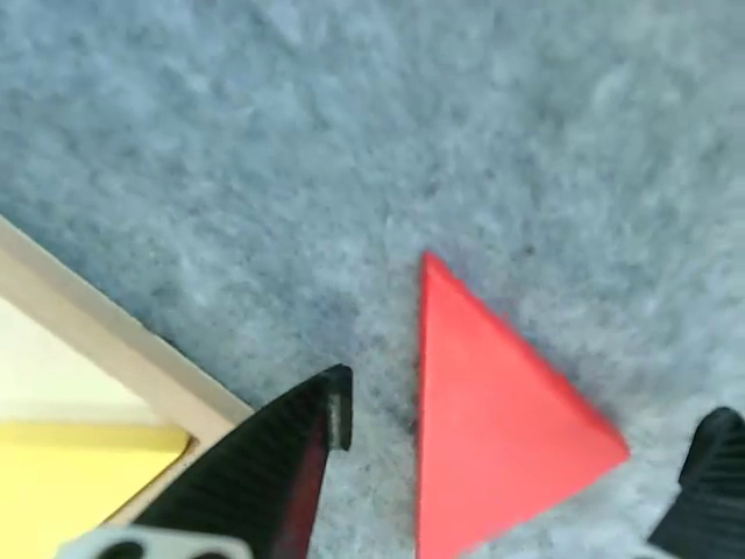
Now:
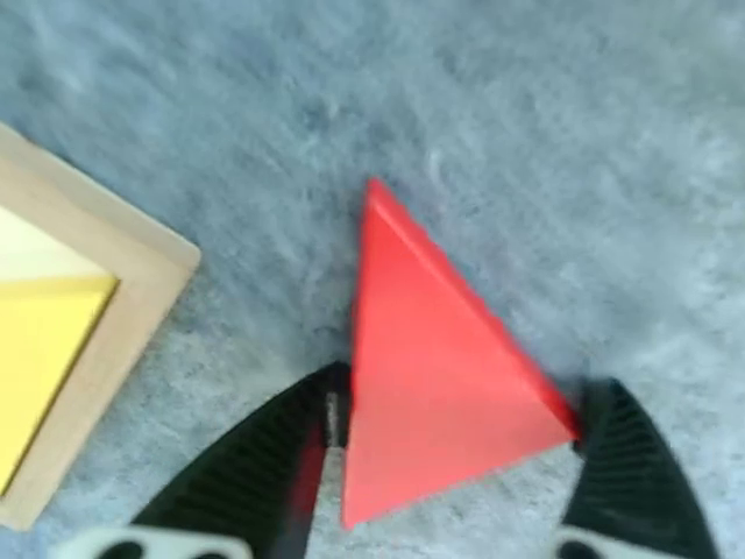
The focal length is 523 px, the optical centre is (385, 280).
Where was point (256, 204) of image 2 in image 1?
hidden
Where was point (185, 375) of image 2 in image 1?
hidden
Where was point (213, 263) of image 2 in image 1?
hidden
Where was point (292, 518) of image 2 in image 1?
on the gripper
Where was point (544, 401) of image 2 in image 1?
moved
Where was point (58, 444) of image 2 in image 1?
out of view
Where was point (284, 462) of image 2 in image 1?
on the gripper
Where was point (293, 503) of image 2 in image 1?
on the gripper
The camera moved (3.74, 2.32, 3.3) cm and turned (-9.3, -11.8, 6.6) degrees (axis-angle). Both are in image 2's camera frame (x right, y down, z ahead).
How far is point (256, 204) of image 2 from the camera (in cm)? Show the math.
Same point in image 1: hidden, so can't triangulate
Depth by eye ≈ 9.8 cm
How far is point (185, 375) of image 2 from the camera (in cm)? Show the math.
Same point in image 1: hidden, so can't triangulate
Depth by eye ≈ 12.7 cm
